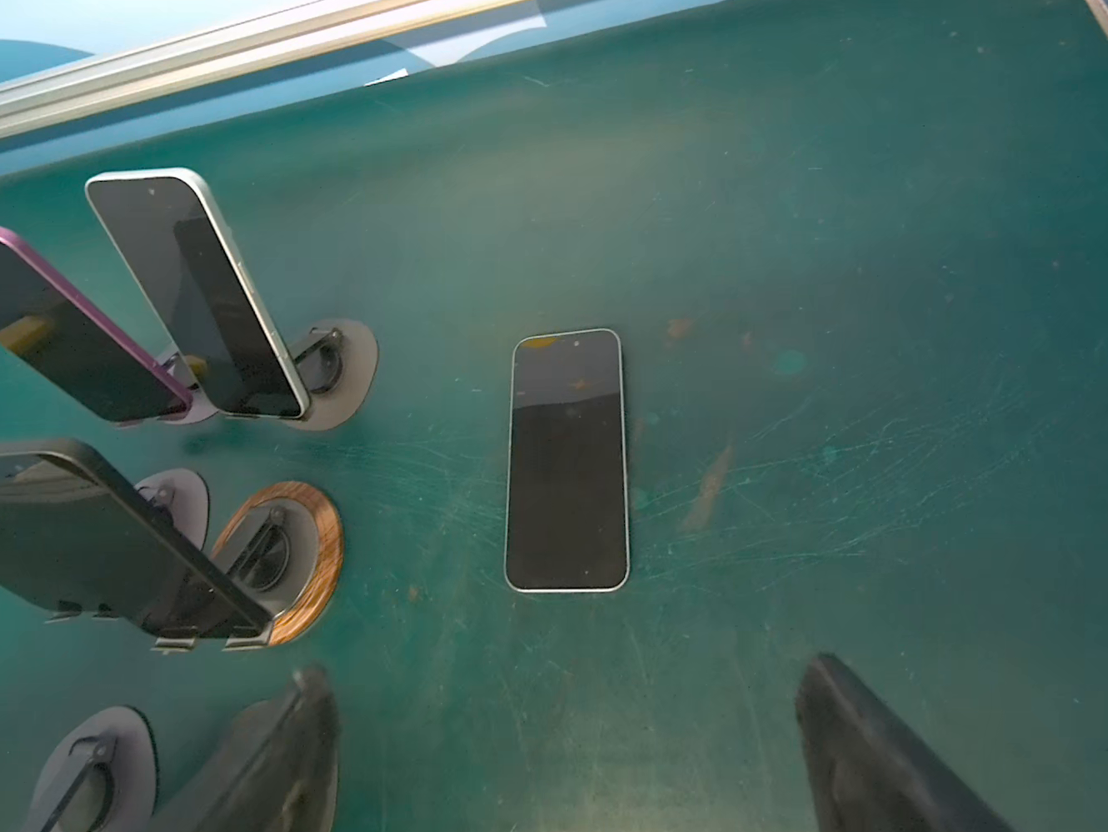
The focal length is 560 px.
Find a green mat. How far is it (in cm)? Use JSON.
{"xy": [965, 430], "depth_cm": 29.5}
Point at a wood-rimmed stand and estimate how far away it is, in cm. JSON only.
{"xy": [306, 570], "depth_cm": 34.1}
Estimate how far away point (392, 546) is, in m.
0.344
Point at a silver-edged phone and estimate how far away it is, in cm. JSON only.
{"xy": [565, 462], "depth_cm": 33.4}
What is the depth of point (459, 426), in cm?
36.6
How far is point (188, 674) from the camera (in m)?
0.343
